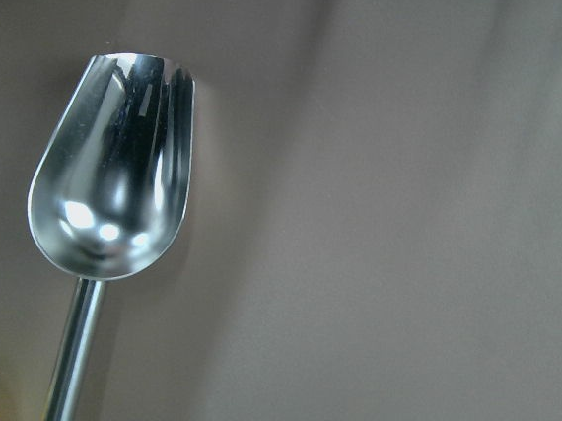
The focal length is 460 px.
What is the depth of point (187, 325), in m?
0.32
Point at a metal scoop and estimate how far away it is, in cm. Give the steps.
Pixel: (112, 184)
Edge pixels: (28, 205), (154, 261)
Size in pixels = √((154 - 28)² + (261 - 205)²) = 138 px
Physical size ≈ 8.4 cm
Depth = focal length · physical size / size in pixels = 460 · 8.4 / 138 = 28.0 cm
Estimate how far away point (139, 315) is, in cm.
32.3
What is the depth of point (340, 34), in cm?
30.1
